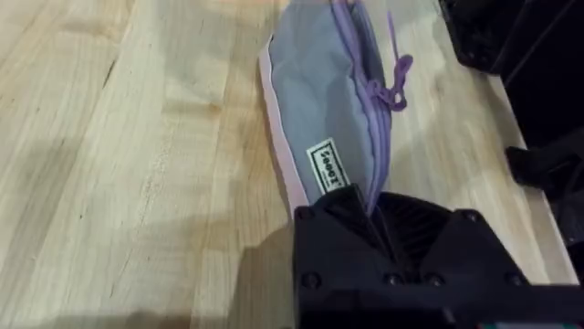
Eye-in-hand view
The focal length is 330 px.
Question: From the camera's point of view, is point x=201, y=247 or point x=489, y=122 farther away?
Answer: Point x=489, y=122

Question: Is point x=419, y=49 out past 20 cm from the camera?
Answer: Yes

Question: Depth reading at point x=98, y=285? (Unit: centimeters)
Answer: Approx. 20.2 cm

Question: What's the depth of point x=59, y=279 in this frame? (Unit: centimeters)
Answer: Approx. 19.7 cm

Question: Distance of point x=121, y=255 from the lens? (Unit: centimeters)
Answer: Approx. 21.3 cm

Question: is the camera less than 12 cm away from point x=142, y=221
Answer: No

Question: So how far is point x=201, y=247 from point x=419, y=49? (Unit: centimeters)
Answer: Approx. 35.2 cm

